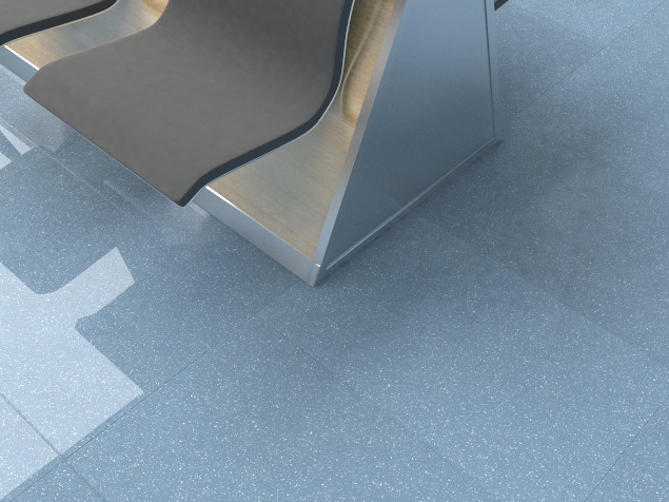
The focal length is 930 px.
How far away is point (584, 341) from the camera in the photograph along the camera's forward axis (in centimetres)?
199

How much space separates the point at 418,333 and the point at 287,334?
0.91ft

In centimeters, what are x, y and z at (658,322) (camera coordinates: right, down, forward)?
(70, 15, 204)

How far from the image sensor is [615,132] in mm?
2503

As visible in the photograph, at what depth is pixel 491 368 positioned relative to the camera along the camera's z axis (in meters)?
1.93

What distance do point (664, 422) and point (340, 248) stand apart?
29.3 inches

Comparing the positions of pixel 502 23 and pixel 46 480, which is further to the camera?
pixel 502 23

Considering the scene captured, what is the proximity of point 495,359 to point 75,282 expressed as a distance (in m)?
0.92

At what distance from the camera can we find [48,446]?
175 centimetres

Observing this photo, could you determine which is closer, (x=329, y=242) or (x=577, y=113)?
(x=329, y=242)

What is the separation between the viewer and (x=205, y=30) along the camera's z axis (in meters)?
2.02

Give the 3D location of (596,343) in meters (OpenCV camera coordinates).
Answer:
(0.55, 0.19, 1.99)

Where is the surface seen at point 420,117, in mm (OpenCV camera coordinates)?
(190, -294, 2048)

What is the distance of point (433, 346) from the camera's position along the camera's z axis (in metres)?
1.96

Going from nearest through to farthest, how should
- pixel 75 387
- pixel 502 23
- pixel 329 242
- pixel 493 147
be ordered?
1. pixel 75 387
2. pixel 329 242
3. pixel 493 147
4. pixel 502 23

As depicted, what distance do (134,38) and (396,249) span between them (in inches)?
29.8

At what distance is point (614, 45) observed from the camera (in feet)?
9.19

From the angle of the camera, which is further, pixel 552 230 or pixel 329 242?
pixel 552 230

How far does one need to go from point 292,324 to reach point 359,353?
0.52ft

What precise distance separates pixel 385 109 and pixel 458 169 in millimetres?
486

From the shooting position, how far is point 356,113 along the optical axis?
1876 millimetres

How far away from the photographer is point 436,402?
187 cm

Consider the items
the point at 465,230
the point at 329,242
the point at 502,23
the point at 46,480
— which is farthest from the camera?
the point at 502,23
